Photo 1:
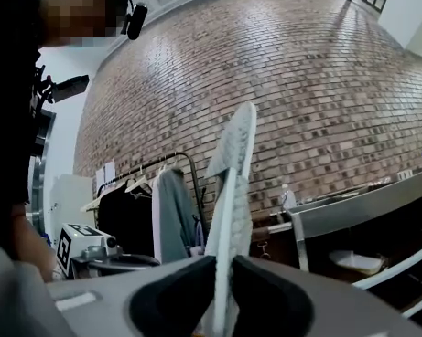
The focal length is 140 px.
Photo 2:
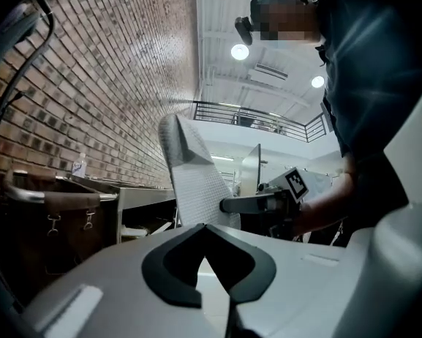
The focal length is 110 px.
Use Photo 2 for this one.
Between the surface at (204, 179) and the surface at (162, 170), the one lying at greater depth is the surface at (162, 170).
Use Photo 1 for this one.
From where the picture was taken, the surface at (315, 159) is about 741 mm away.
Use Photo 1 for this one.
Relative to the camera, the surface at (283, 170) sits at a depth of 800 mm.
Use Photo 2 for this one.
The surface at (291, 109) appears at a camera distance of 4289 mm.
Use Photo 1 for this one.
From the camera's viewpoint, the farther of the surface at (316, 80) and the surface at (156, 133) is the surface at (156, 133).
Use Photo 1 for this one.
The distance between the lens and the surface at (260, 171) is 851 mm.
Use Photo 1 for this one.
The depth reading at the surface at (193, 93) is 1203 mm.
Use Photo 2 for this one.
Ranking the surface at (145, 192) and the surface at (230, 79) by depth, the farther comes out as the surface at (230, 79).
